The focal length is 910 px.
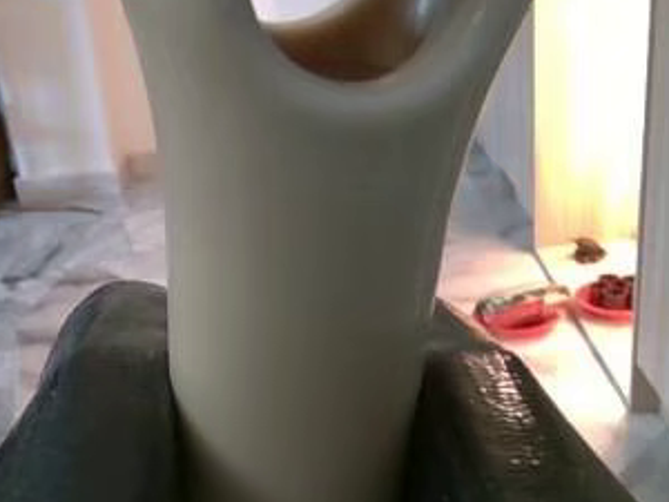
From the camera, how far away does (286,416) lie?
67 millimetres

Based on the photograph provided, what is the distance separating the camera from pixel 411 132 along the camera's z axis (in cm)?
6.1

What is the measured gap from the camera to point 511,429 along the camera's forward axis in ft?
0.227

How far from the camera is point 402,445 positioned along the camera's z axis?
7.3 centimetres

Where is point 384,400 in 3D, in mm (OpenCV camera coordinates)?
(3, 11, 68)

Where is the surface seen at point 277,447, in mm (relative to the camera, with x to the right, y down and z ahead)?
(-4, 15, 68)

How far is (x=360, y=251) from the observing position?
62 millimetres

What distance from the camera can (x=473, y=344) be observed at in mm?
81

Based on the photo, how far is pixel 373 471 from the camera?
0.234 feet

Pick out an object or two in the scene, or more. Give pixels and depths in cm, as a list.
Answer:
- broom handle (302, 219): 6.1 cm

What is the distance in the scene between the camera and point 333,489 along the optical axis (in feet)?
0.233
